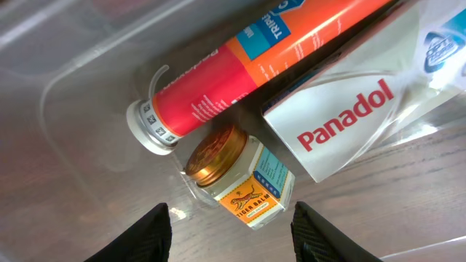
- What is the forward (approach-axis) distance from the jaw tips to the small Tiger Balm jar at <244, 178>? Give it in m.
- Looks like 0.023 m.
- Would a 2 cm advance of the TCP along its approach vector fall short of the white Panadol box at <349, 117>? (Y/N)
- Y
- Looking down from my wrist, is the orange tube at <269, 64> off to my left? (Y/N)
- N
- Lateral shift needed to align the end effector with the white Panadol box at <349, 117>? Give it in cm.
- 5.8 cm right, roughly.
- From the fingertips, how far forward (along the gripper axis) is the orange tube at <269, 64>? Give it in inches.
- About 1.5 in, forward only.
